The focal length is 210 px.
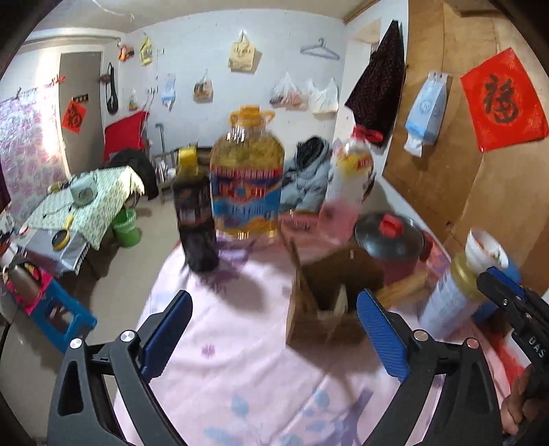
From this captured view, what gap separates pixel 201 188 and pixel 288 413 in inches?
15.87

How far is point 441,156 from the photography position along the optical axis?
2.031 feet

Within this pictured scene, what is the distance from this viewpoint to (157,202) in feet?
6.715

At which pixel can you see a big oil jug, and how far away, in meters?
[247, 182], 0.416 meters

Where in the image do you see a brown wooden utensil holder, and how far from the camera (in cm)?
(326, 298), 31.8 cm

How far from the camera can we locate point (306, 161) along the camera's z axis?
112.3 cm

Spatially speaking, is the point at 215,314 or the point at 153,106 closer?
the point at 215,314

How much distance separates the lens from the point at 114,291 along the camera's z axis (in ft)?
3.691

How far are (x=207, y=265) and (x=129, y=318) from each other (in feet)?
3.424

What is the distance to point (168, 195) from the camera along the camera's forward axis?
2.083 m

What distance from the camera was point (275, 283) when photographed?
450 millimetres

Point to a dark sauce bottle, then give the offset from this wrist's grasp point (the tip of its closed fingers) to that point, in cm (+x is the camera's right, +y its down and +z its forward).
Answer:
(196, 220), offset (-14.8, -6.0, 24.3)

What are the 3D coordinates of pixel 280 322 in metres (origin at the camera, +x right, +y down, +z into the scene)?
(0.009, 0.169, 0.379)

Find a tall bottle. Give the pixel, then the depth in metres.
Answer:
(347,182), 0.444 metres

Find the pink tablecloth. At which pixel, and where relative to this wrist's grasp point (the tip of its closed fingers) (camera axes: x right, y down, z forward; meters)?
(240,360), offset (-0.059, 0.181, 0.178)

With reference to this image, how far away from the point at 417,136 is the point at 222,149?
0.796m

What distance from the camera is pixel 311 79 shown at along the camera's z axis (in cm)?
180.2

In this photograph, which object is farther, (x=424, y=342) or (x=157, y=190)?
(x=157, y=190)

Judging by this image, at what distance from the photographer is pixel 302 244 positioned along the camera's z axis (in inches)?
21.29

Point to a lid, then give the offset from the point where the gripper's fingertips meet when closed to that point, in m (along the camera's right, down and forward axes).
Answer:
[391, 240], offset (0.236, -0.021, 0.253)

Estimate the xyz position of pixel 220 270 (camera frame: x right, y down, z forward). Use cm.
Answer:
(-12.5, 8.4, 46.5)

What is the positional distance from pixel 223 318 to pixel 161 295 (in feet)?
0.472

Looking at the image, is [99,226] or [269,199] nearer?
[269,199]
